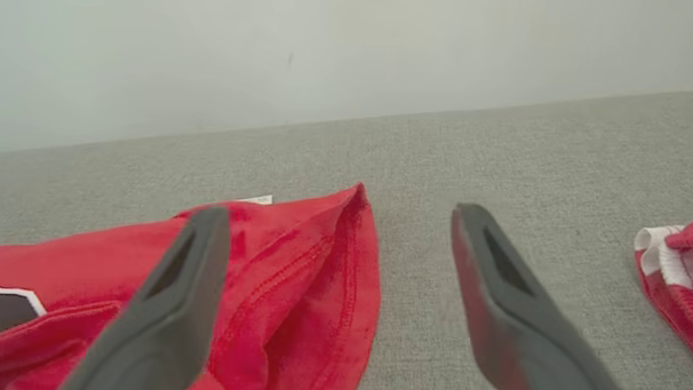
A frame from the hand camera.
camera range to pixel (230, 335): 21.1 centimeters
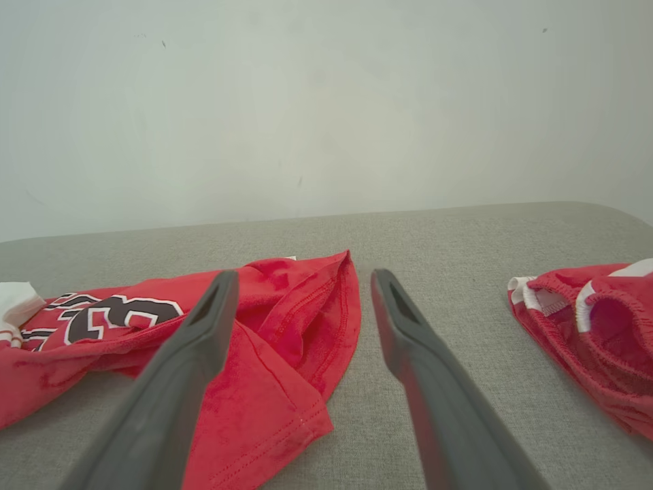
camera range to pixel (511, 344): 23.8 centimeters
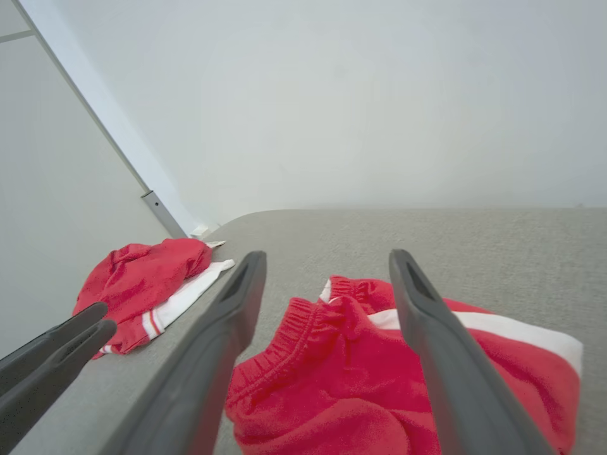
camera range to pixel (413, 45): 38.0 centimeters
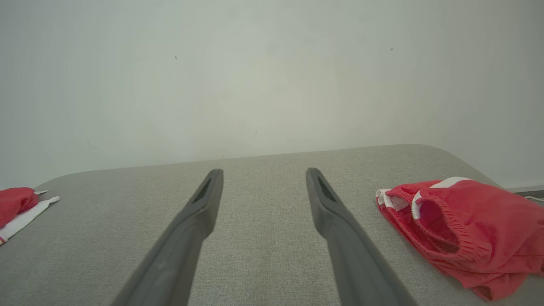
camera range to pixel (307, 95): 56.0 centimeters
